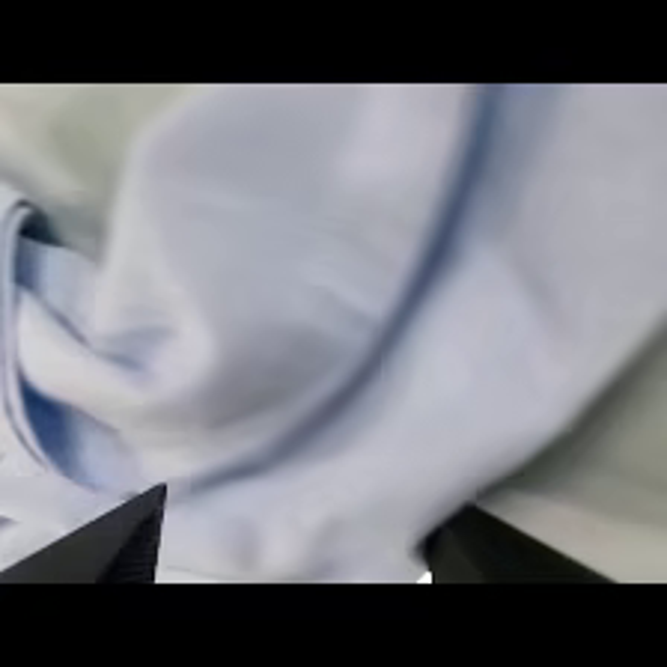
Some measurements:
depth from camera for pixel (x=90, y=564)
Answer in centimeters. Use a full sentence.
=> Looking through the camera, pixel (x=90, y=564) is about 14.0 centimeters away.
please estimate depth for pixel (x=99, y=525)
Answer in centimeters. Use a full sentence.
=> Pixel (x=99, y=525) lies at roughly 16.1 centimeters from the camera.
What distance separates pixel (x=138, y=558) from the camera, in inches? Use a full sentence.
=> Relative to the camera, pixel (x=138, y=558) sits at a depth of 6.6 inches.
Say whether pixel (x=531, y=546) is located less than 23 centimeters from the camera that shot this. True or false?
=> True
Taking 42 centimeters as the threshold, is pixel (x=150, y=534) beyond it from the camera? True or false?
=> False
